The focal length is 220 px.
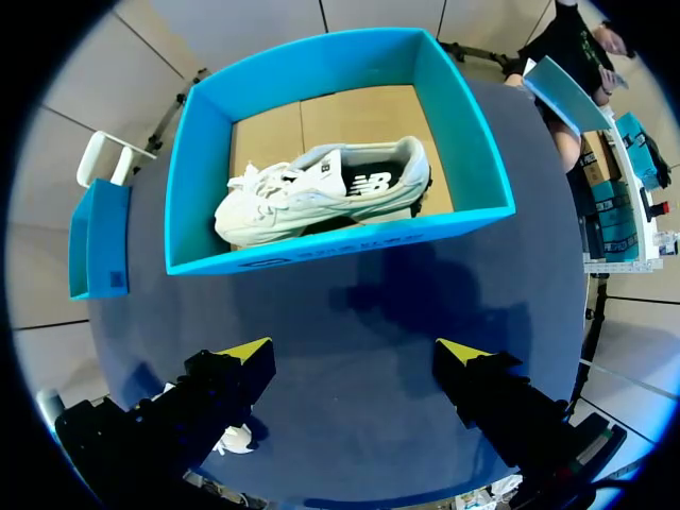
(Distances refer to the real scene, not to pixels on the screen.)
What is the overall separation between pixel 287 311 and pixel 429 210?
0.258 metres

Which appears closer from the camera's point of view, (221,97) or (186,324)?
(221,97)

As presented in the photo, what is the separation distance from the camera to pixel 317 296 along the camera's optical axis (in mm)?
316

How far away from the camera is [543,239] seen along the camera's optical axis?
290 mm

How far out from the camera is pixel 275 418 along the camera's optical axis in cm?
31.6

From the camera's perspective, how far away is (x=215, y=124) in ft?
0.911

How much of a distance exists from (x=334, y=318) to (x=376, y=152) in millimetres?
228

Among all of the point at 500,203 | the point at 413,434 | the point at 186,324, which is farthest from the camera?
the point at 186,324

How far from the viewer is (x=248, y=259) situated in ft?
0.650

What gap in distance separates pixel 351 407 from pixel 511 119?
2.017 ft

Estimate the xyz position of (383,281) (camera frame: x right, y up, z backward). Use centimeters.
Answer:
(4.0, -2.8, -31.0)

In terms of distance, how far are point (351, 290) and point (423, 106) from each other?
328mm

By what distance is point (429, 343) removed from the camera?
0.992 ft

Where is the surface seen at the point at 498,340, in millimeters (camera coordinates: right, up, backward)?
(235, -129, -293)

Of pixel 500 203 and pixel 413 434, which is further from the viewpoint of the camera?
pixel 413 434

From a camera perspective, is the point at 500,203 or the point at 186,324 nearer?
the point at 500,203

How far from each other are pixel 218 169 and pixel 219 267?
19.9 centimetres

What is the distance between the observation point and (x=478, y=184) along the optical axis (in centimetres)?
21.6

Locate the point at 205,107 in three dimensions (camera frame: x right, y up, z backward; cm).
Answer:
(-24.7, 25.4, -24.2)

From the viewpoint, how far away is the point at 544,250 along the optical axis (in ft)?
0.948

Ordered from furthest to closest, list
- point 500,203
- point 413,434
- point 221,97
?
point 413,434, point 221,97, point 500,203

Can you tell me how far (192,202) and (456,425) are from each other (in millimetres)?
554

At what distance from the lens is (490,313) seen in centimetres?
29.6
